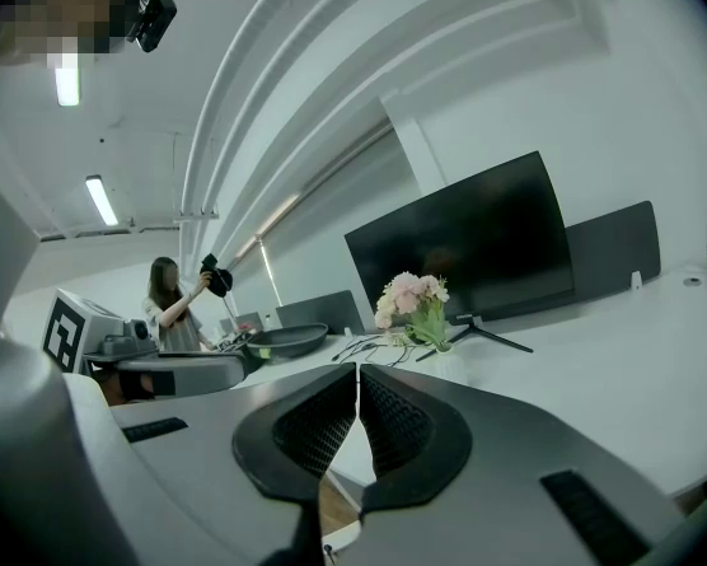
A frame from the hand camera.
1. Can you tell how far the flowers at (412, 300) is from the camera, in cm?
35.4 centimetres
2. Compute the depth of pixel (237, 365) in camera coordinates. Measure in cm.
13.7 centimetres
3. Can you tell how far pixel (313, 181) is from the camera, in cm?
119.4 centimetres
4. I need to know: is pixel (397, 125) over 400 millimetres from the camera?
yes
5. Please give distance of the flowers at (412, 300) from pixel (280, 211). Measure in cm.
149.5 centimetres
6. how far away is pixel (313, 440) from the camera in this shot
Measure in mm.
72 millimetres
